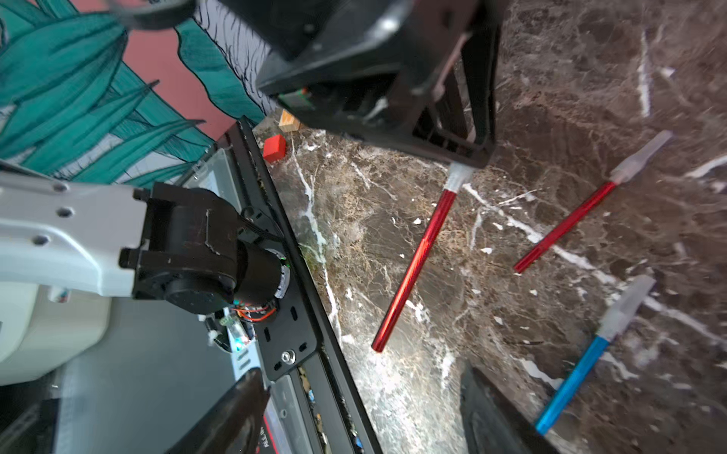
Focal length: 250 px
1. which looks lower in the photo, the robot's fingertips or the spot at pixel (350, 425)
The spot at pixel (350, 425)
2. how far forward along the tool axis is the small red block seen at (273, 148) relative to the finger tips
Approximately 326 mm
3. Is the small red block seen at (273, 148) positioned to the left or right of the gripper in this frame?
Left
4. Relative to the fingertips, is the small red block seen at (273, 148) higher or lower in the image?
Higher
